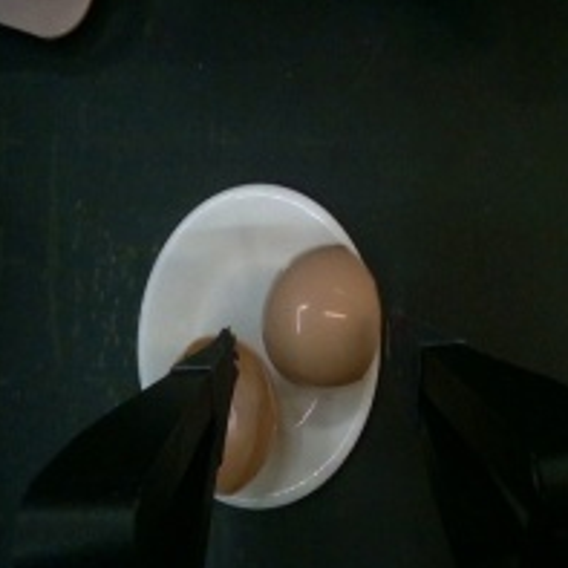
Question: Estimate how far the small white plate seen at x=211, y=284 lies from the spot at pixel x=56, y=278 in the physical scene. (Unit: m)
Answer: 0.076 metres

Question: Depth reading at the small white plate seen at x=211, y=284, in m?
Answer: 0.205 metres

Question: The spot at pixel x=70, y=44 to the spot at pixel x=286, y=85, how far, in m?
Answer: 0.109 metres

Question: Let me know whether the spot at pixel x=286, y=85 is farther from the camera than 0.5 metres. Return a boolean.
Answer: false

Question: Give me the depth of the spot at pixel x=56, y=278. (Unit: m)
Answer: 0.218 metres

